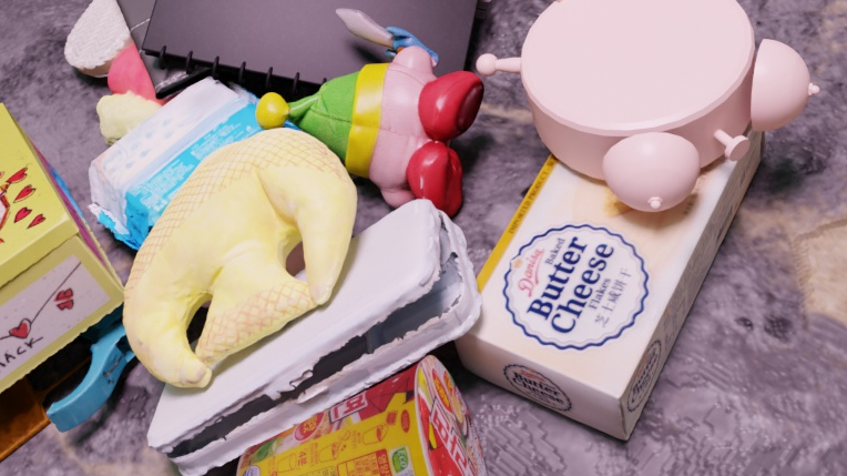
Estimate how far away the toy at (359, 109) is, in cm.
67.4
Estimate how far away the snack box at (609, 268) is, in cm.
59.4
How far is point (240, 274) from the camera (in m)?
0.57
